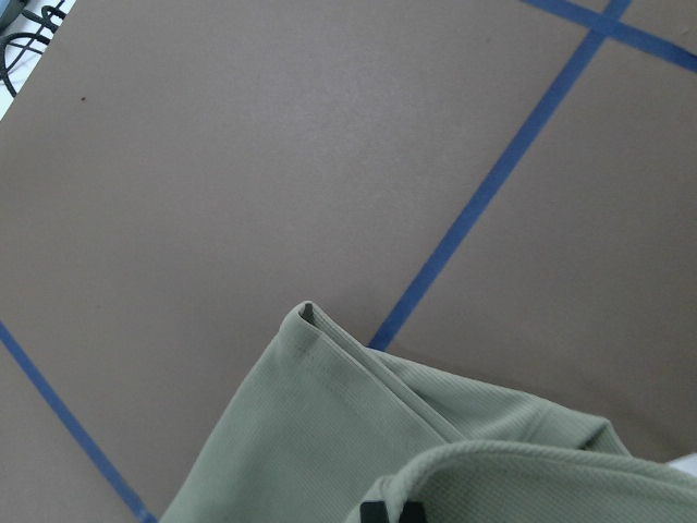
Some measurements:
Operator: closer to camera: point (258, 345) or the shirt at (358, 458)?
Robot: shirt at (358, 458)
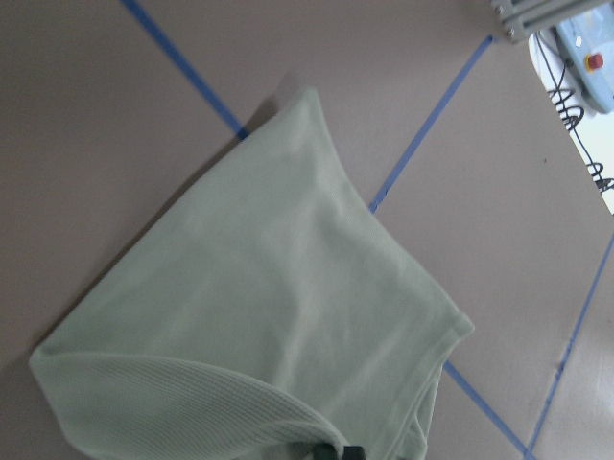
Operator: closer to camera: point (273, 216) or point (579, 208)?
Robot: point (273, 216)
